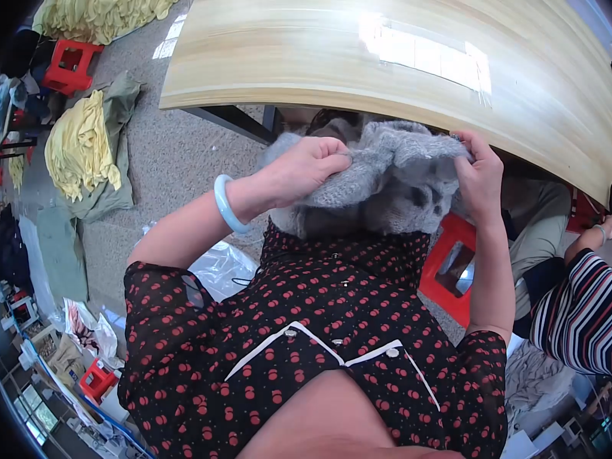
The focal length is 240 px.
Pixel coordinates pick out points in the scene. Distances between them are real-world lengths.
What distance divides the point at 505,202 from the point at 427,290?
0.52 metres

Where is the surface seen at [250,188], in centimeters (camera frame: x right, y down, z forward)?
(-5.5, -4.0, 22.5)

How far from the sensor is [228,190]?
22.8 cm

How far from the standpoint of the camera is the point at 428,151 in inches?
9.29

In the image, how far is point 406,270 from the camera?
1.364 feet

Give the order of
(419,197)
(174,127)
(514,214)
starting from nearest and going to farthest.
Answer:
(419,197) → (514,214) → (174,127)

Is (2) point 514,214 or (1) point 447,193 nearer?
(1) point 447,193

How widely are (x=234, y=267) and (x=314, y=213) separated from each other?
2.798 feet

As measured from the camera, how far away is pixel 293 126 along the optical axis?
991 mm

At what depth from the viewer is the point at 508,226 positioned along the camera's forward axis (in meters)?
0.70

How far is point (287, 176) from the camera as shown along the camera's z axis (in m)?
0.22

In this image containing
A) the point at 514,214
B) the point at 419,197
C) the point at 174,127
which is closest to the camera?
the point at 419,197

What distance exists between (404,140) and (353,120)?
204 millimetres

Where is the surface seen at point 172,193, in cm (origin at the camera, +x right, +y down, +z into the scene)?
(-71.0, -18.7, 109.3)

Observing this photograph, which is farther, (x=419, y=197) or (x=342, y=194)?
(x=419, y=197)

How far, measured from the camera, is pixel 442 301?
0.85 metres

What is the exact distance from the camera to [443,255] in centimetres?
90.2

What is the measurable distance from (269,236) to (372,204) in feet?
0.79

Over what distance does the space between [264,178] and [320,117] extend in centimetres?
32.5

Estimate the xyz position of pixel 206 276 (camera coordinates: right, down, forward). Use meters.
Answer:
(-0.509, 0.238, 1.109)

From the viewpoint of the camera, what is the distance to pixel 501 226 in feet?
0.71

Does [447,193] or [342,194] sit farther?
[447,193]

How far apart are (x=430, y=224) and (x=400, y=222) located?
0.13 meters
